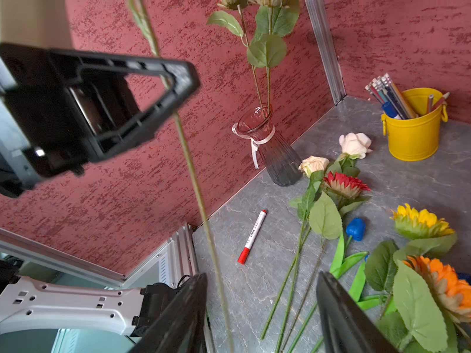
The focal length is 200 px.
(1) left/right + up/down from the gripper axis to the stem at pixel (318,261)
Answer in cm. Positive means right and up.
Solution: [12.4, -25.5]
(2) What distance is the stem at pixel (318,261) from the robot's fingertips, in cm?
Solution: 36.8
